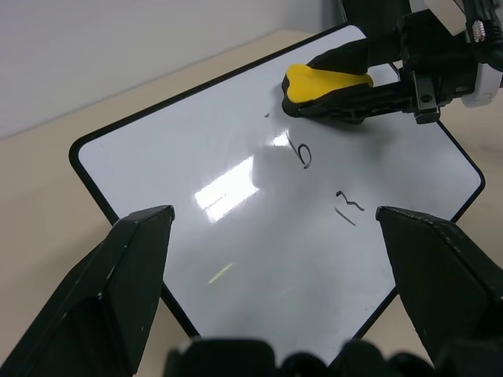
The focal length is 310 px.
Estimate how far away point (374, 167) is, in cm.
24.0
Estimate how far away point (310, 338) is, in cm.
18.0
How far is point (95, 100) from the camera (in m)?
0.43
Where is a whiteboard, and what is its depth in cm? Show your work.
Position in the image: (278, 262)
Edge pixels: (208, 84), (379, 303)
Span in pixels = √((379 − 208)² + (303 − 84)²) = 278 px
Actual span ≈ 18.5 cm
Distance from the camera = focal length × actual span / span in pixels = 310 × 18.5 / 278 = 20.6 cm
